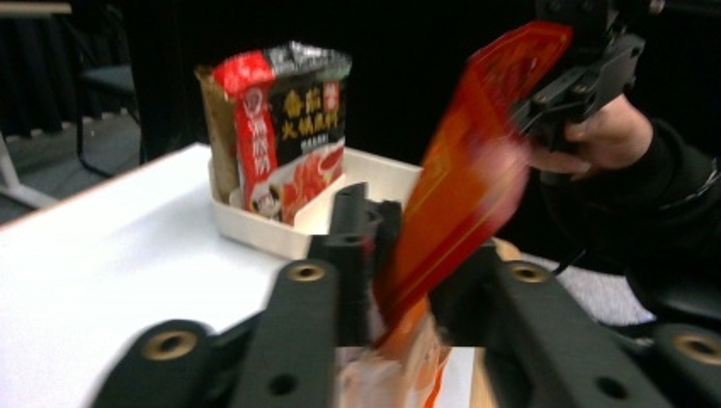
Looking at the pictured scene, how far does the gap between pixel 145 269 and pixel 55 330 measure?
87mm

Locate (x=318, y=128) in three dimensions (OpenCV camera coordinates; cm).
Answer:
(-4.7, -8.5, 41.3)

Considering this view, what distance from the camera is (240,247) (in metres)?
0.420

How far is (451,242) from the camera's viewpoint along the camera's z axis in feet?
0.248

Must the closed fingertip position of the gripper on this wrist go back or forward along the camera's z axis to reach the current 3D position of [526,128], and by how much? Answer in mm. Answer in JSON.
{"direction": "forward", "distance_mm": 89}

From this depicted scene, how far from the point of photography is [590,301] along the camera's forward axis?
4.653ft

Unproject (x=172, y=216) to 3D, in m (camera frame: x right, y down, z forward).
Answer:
(-0.232, 0.015, 0.454)

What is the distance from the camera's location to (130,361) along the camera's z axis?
0.055 m

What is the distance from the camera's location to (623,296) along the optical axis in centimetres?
146.1

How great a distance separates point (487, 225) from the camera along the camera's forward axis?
0.234ft

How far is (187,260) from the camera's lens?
0.391 metres

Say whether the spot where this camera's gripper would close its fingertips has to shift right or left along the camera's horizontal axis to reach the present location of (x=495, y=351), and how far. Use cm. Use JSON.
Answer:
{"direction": "right", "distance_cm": 1.8}

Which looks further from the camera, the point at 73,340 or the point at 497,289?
the point at 73,340

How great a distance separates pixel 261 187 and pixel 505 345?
354mm

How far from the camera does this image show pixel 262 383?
49 mm

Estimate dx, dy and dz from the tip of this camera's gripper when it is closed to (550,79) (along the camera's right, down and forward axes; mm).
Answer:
(109, -86, 116)

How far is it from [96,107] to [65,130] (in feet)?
0.689

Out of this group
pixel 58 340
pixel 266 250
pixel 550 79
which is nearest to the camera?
pixel 550 79

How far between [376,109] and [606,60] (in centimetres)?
61.3

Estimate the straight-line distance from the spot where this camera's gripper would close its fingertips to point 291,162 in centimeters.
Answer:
30.8

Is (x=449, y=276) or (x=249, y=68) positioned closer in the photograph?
(x=449, y=276)

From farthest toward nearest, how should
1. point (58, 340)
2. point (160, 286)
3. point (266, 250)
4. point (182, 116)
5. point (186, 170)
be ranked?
point (182, 116)
point (186, 170)
point (266, 250)
point (160, 286)
point (58, 340)

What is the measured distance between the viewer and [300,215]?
387 millimetres

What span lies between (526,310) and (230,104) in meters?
0.347

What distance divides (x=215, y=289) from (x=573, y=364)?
359 mm

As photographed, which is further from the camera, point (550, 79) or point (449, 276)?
point (550, 79)

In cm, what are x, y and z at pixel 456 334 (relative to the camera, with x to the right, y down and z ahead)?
(2.2, 2.9, 8.4)
